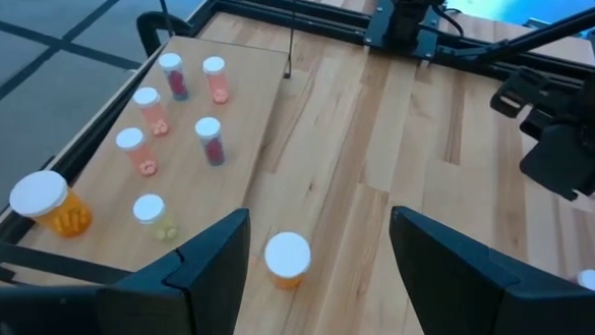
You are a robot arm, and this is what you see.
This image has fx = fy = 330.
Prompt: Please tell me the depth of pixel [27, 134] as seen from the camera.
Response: Around 58.1 in

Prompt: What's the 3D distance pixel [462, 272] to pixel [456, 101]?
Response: Around 21.5 in

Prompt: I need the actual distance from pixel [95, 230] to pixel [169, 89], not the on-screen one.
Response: Around 8.6 in

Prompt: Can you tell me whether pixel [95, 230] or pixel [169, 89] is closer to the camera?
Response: Pixel [95, 230]

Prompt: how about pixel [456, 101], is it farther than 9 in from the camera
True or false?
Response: True

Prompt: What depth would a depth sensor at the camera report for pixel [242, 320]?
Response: Around 13.7 in

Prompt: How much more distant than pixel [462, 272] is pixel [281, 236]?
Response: Around 10.3 in

